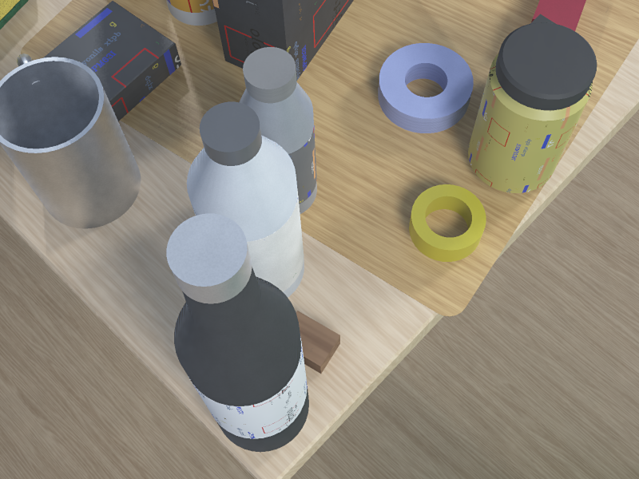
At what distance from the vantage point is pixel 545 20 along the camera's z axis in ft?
1.856

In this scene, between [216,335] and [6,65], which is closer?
[216,335]

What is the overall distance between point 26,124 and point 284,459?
281mm

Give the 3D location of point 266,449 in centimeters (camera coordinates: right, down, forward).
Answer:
(-3.3, 12.8, 47.4)

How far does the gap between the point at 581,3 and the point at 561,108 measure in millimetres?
183

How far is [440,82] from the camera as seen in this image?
1.959ft

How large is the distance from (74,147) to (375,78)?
245mm

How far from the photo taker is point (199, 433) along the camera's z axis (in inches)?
55.41

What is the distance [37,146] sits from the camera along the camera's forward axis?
54.5 cm

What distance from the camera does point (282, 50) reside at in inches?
17.47

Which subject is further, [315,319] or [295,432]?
[315,319]

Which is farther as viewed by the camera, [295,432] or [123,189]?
[123,189]

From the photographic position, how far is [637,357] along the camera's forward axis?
57.14 inches

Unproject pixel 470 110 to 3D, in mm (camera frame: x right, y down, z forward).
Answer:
(115, -98, 590)

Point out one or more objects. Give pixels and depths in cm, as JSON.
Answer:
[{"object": "bottle", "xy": [250, 191], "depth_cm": 40.4}, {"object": "block", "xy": [316, 342], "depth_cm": 49.4}]

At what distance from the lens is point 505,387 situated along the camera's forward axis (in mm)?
1432

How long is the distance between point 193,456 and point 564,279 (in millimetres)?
784

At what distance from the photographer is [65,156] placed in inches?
18.57
